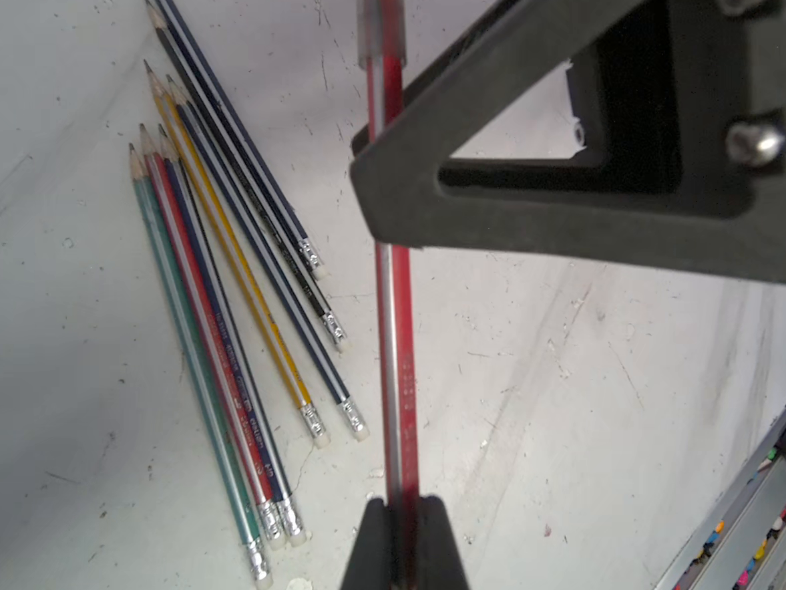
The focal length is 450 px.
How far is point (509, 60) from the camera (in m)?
0.071
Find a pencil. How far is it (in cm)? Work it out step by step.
Location: (203, 387)
Edge pixels: (129, 147), (267, 588)
Size in pixels = sqrt((267 - 129)^2 + (588 - 147)^2) = 462 px
True size ≈ 19.0 cm
Depth = focal length * true size / size in pixels = 450 * 19.0 / 462 = 18.5 cm
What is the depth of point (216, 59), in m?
0.229
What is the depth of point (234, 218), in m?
0.216
